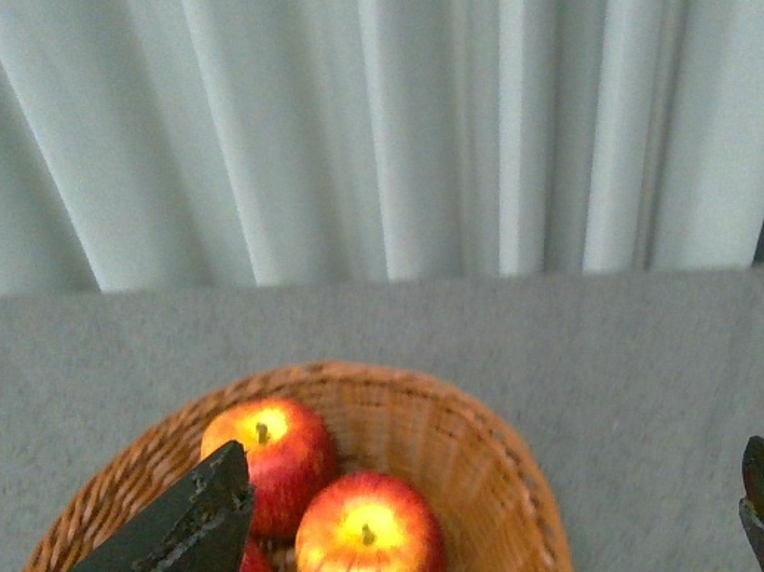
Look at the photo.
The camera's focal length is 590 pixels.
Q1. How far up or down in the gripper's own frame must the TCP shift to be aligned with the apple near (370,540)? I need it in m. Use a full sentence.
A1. In the gripper's frame, the vertical correction needed to align with the apple near (370,540) is 0.137 m down.

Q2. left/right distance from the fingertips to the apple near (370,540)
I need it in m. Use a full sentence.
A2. The left/right displacement of the apple near (370,540) relative to the tool tip is 0.035 m left.

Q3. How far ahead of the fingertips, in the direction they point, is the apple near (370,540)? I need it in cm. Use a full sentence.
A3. In the gripper's forward direction, the gap from the tips to the apple near (370,540) measures 9.5 cm.

